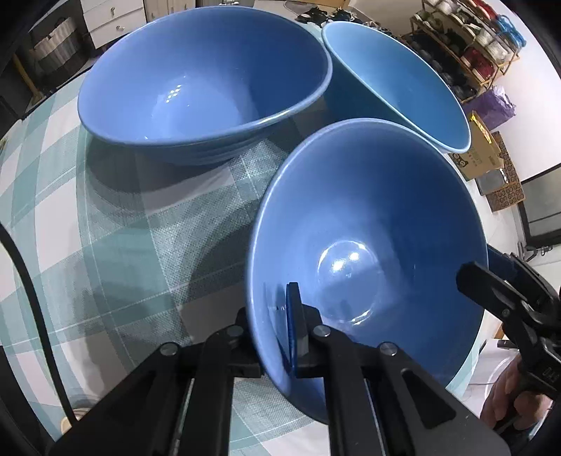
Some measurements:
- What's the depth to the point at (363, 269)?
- 15.9 centimeters
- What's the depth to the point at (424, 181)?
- 12.9 centimeters
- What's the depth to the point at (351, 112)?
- 13.8 centimeters
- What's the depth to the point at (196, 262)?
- 15.7 centimeters
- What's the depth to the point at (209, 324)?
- 14.9 centimeters
